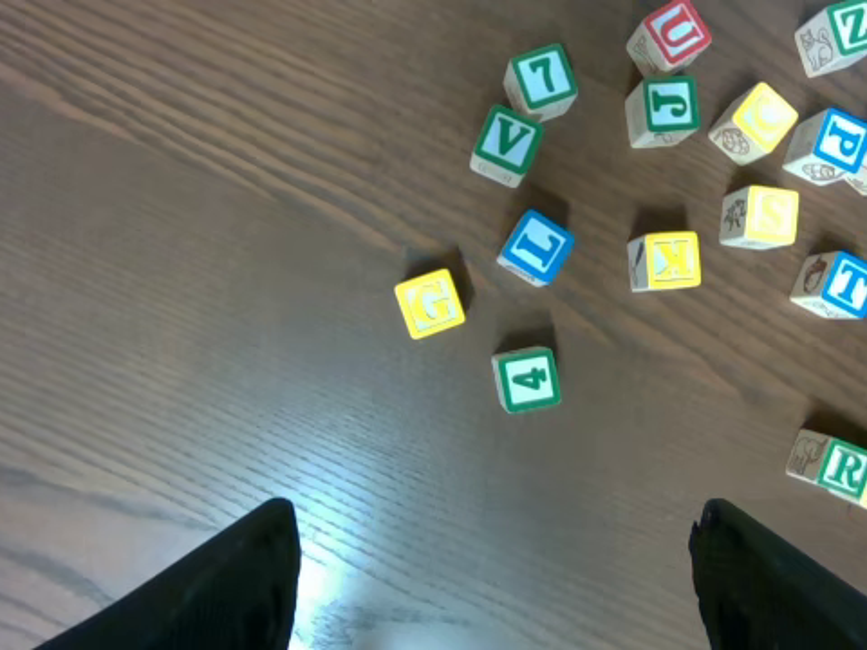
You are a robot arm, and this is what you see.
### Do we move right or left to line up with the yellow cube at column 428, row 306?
left

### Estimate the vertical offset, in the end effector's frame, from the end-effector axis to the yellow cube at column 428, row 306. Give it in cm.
5.4 centimetres down

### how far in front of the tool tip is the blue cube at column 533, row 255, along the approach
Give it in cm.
approx. 22.8 centimetres

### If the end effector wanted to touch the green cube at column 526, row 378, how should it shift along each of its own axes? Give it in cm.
1.9 centimetres right; 9.1 centimetres down; 19.9 centimetres forward

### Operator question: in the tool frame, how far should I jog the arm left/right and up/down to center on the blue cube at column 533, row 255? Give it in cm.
2.2 centimetres right; 3.2 centimetres down

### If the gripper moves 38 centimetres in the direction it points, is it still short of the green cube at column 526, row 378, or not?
no

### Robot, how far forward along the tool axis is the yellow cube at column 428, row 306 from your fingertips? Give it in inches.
approx. 8.3 inches

